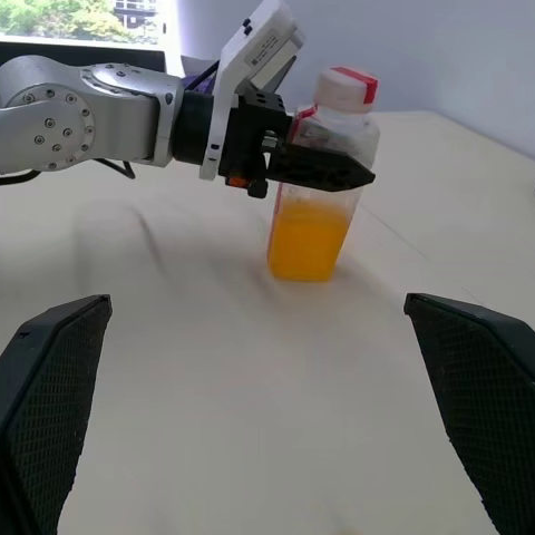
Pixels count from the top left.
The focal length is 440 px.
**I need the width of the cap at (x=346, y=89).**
Close to 3.7 cm.

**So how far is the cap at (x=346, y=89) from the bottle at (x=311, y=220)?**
They're about 9.2 cm apart.

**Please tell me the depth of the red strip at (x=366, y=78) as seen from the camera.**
Depth: 27.8 cm.

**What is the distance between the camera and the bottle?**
Estimated at 32.3 cm.

